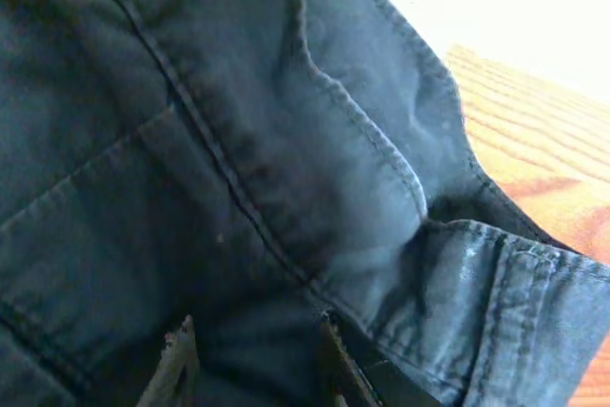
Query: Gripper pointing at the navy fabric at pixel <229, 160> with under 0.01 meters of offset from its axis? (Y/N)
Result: N
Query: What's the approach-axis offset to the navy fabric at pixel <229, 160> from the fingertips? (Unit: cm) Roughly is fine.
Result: 6
